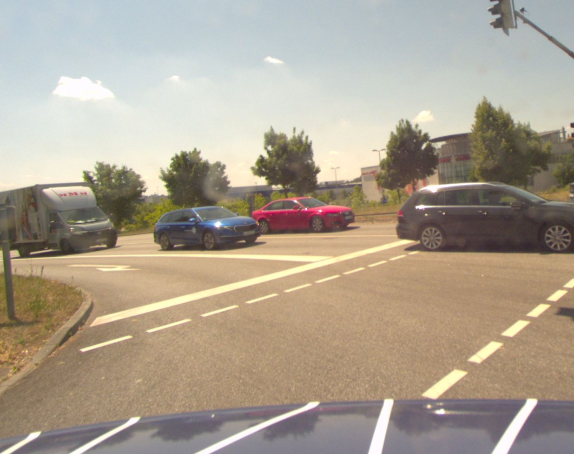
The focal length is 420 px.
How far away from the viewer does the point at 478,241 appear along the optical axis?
819cm

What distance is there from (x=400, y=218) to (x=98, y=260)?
12.5 m

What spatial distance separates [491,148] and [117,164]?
144 feet

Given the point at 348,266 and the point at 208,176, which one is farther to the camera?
the point at 208,176

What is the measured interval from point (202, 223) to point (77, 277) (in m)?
3.68

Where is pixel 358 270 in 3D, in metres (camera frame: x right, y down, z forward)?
(1.50, 0.89, 8.65)

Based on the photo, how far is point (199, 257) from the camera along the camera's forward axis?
14.2 metres

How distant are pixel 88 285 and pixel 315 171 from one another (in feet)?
129

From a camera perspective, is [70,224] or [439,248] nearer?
[439,248]

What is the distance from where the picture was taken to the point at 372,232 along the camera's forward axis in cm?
1522

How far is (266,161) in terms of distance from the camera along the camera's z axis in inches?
1587

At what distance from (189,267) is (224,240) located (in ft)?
7.37

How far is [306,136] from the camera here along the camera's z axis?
40.7 meters

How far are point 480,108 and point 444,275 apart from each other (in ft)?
98.2

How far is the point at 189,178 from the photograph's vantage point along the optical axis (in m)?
49.2

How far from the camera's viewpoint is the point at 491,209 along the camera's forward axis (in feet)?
27.0

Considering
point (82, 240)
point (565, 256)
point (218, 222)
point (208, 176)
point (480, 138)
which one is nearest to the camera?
point (565, 256)

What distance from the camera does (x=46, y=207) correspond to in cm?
2267

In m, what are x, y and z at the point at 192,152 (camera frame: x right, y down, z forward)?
(-9.81, -8.30, 50.07)

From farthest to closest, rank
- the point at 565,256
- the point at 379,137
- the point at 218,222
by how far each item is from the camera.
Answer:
the point at 379,137
the point at 218,222
the point at 565,256

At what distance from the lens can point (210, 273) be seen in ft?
35.3

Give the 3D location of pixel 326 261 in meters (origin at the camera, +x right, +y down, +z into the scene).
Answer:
(1.02, 0.82, 10.22)

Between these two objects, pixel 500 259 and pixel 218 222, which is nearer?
pixel 500 259
